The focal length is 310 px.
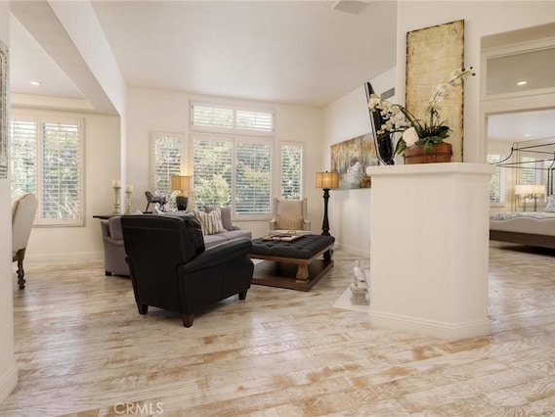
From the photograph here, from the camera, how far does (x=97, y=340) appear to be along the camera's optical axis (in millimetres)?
2238

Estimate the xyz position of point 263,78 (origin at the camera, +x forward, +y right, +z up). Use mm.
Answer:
(5061, -229, 2124)

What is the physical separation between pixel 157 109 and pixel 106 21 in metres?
2.30

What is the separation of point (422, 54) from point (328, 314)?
2.43 metres

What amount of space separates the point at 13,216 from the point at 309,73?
429 cm

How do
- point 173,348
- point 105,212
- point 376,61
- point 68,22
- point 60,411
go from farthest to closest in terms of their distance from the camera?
point 105,212 → point 376,61 → point 68,22 → point 173,348 → point 60,411

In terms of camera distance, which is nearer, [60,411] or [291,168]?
[60,411]

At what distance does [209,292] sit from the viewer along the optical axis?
8.58 feet

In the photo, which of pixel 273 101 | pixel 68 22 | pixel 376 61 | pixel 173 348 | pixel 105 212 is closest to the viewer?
pixel 173 348

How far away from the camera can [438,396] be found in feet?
5.23

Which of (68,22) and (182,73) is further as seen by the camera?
(182,73)

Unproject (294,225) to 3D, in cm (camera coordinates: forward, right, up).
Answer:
(569, 32, -32)

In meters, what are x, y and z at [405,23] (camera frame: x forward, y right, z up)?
(2.77, 1.16, 1.67)

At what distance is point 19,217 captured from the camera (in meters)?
3.39

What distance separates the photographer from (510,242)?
20.9 feet

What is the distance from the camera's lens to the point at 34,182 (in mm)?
4926

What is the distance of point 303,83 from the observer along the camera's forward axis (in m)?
5.31

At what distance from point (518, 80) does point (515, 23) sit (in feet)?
1.84

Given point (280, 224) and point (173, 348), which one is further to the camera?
point (280, 224)

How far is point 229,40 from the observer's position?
3.83m

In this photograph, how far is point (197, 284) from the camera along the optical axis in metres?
2.50

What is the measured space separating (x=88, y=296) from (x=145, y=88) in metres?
3.91

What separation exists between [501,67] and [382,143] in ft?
4.44
